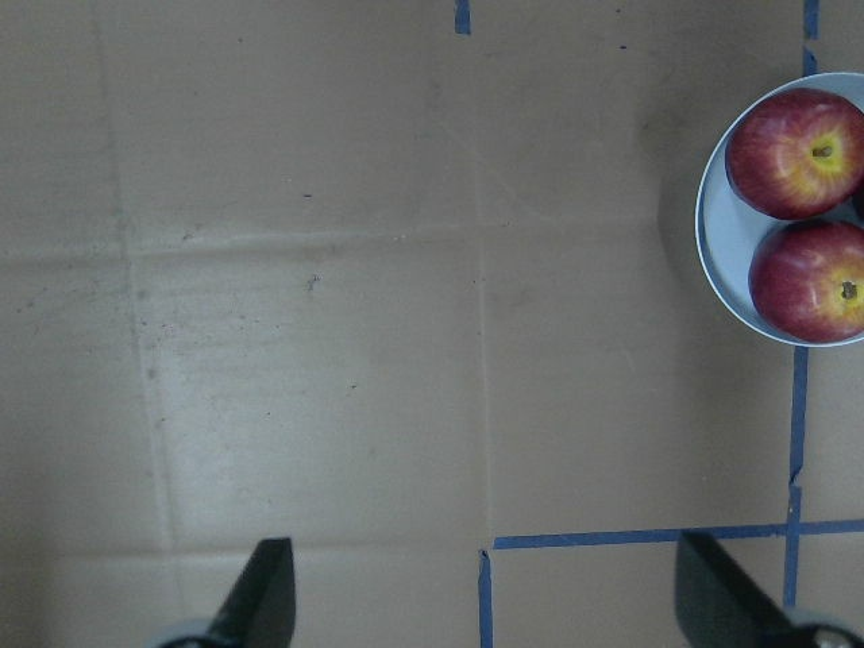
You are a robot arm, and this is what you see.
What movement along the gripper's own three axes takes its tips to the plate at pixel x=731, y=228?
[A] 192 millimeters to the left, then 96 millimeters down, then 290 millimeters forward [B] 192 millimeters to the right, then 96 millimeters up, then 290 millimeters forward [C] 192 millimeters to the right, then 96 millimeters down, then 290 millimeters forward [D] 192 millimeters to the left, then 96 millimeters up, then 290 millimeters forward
B
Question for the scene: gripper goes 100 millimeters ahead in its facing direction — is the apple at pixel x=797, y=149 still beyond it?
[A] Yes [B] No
A
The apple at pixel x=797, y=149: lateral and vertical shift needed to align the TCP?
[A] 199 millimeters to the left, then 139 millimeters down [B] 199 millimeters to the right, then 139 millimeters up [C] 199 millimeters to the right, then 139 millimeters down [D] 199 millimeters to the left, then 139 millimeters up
B
